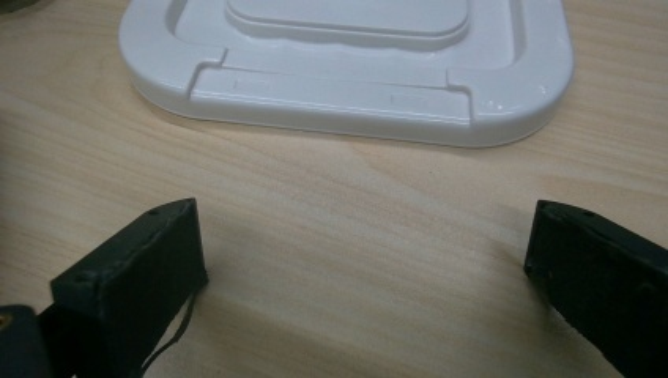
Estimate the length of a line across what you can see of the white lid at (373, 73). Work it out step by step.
True span ~ 15.0 cm
Opposite edges: (133, 73), (571, 73)
Apparent span = 571 - 133 = 438 px
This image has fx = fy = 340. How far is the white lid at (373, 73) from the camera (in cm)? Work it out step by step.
Depth = focal length * true span / apparent span = 340 * 15.0 / 438 = 11.6 cm
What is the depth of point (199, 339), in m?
0.089
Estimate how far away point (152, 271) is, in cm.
6.4
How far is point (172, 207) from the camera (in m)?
0.075
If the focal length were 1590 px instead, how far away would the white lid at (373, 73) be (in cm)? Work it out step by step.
Depth = focal length * true span / apparent span = 1590 * 15.0 / 438 = 54.5 cm
